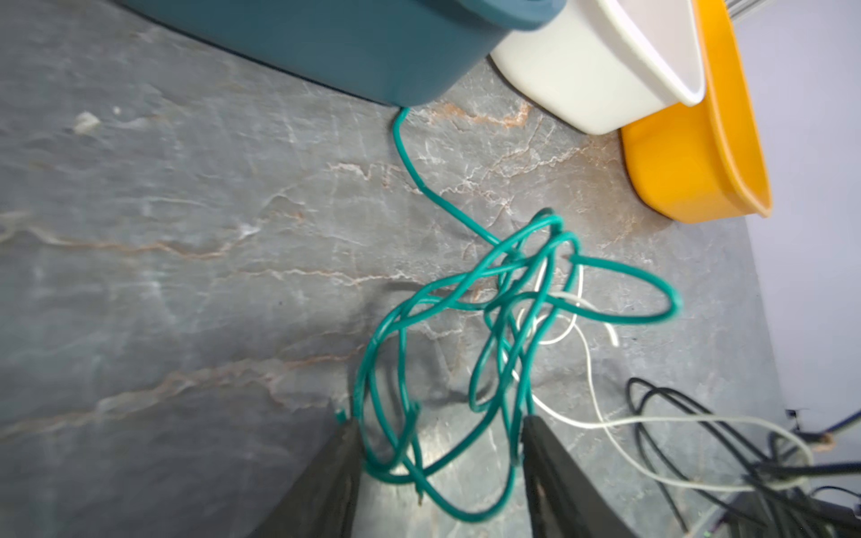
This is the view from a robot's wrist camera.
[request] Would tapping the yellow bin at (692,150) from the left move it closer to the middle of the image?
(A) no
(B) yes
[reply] (A)
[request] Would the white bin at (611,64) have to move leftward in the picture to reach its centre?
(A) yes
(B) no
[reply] (A)
